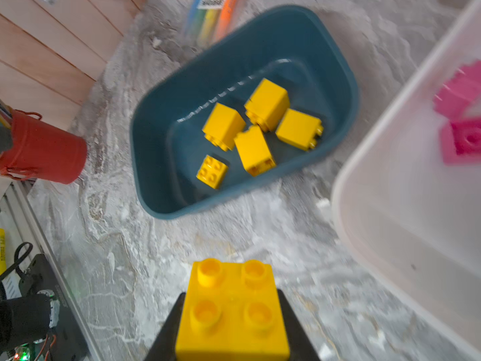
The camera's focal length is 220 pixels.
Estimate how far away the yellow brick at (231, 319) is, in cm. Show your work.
Real size ≈ 3.1 cm
Edge pixels: (180, 319), (282, 319)
Size in pixels = 282 − 180 = 102 px
Depth = focal length × real size / size in pixels = 220 × 3.1 / 102 = 6.7 cm
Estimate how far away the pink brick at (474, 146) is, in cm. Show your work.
Real size ≈ 3.4 cm
Edge pixels: (471, 118), (476, 162)
Size in pixels = √((476 − 471)² + (162 − 118)²) = 44 px
Depth = focal length × real size / size in pixels = 220 × 3.4 / 44 = 17.0 cm
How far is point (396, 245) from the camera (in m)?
0.20
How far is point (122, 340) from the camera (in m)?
0.30
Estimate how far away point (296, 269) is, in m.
0.23
